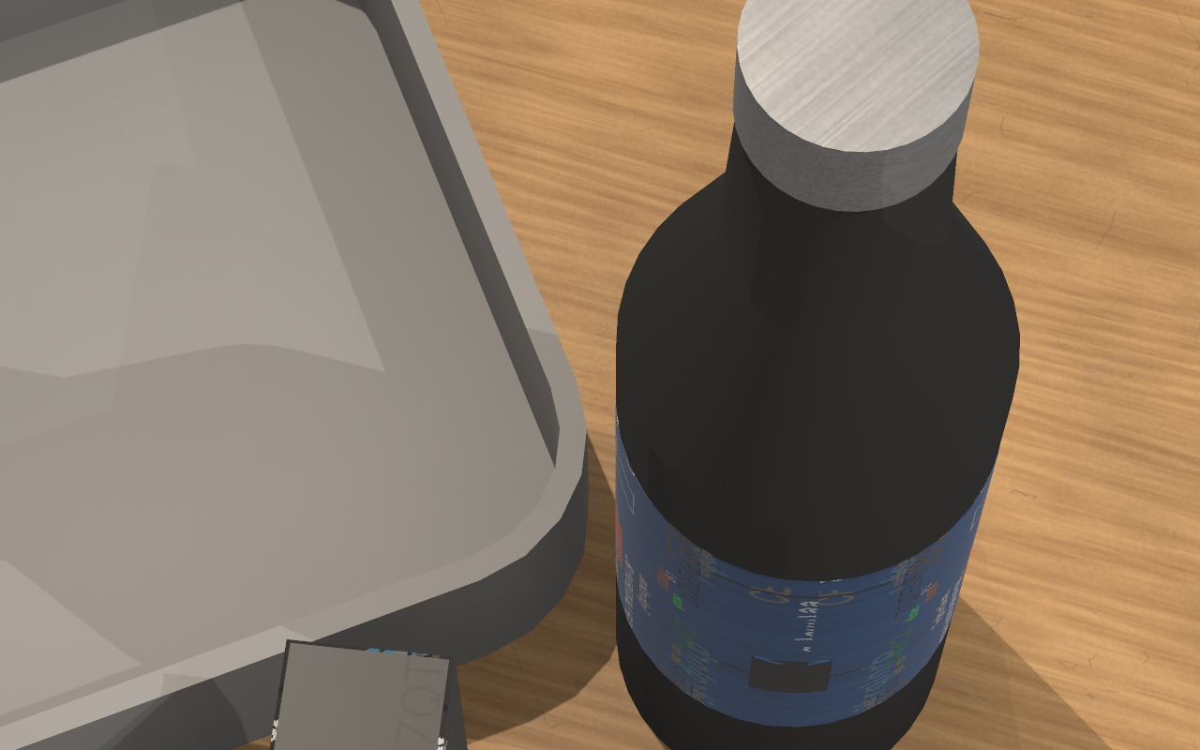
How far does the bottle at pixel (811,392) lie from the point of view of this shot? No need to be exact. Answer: 19 inches.
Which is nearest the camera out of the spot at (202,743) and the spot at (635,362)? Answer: The spot at (635,362).
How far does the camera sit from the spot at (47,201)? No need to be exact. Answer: 27 inches.
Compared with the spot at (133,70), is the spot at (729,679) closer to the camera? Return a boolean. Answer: True
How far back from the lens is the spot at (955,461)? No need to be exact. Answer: 20 inches.
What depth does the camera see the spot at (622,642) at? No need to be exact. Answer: 25 inches.
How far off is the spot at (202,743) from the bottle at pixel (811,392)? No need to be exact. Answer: 7 inches.
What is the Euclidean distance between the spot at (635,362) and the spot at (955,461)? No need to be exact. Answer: 2 inches.
